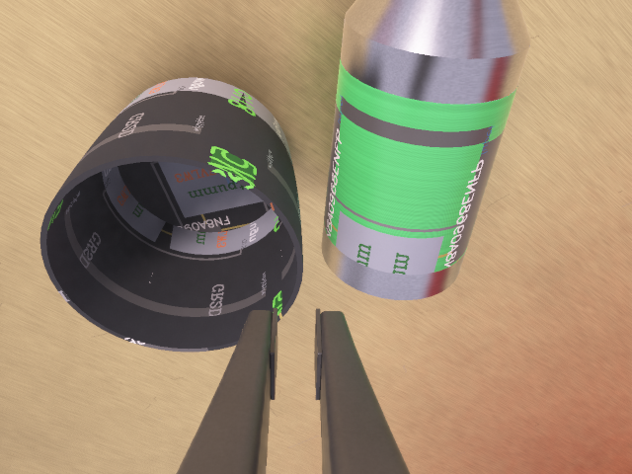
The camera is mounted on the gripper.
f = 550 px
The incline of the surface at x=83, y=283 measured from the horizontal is 89°.
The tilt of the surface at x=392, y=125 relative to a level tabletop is 29°.
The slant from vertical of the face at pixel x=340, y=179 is 25°.
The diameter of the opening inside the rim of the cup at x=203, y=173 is 4 in.
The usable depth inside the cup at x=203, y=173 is 3 in.
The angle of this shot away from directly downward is 38°.
